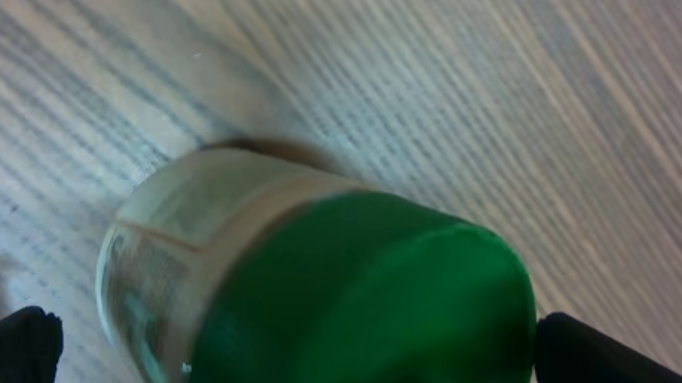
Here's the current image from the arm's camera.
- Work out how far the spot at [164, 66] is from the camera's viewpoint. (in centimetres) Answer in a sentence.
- The depth at the spot at [164, 66] is 14.6 cm.
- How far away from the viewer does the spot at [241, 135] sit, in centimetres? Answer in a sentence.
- The spot at [241, 135] has a depth from the camera of 15.4 cm.
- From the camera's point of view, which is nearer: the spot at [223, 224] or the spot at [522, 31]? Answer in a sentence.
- Of the spot at [223, 224] and the spot at [522, 31], the camera is closer to the spot at [223, 224].
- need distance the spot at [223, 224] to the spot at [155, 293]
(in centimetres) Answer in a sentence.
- As the crow flies, the spot at [223, 224] to the spot at [155, 293] is 2.0 cm.
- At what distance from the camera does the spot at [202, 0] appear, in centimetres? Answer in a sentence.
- Along the camera's viewing axis, the spot at [202, 0] is 14.5 cm out.
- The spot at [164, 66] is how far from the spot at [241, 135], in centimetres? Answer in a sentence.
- As the crow flies, the spot at [241, 135] to the spot at [164, 66] is 3.3 cm.
